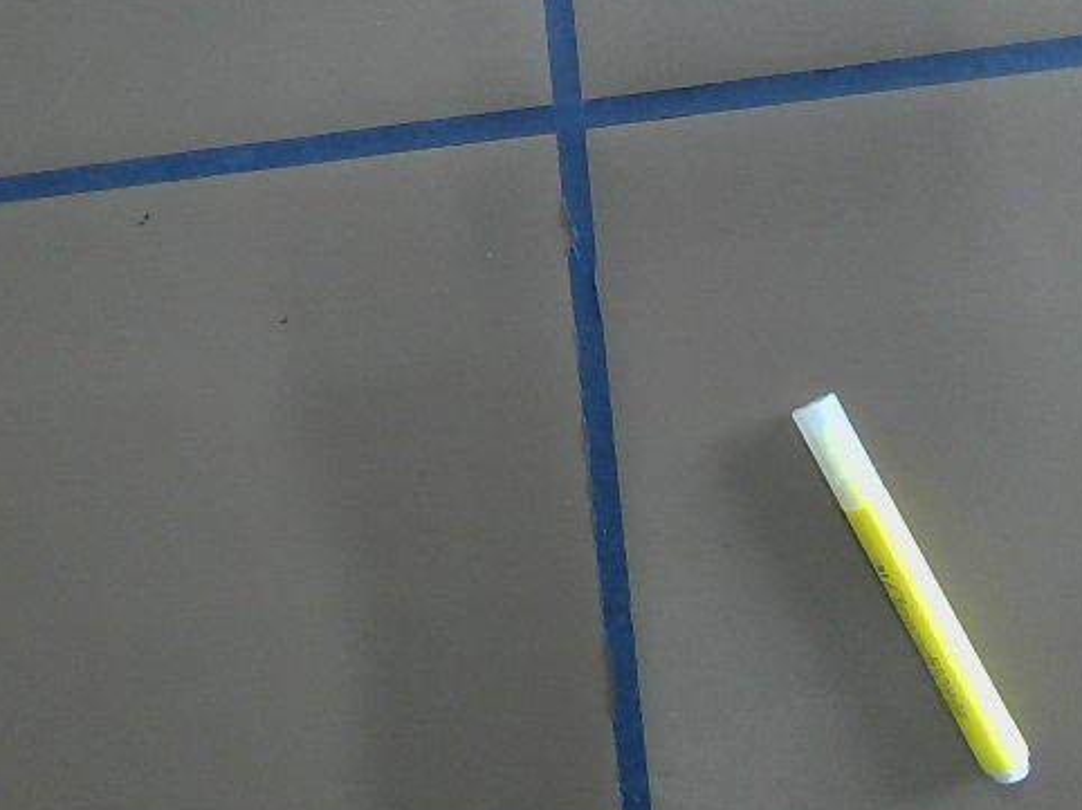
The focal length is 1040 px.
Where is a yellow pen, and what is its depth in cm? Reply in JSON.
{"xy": [1000, 746], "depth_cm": 33.2}
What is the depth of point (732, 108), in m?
0.355
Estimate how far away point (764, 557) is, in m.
0.349
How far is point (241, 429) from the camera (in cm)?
37.3
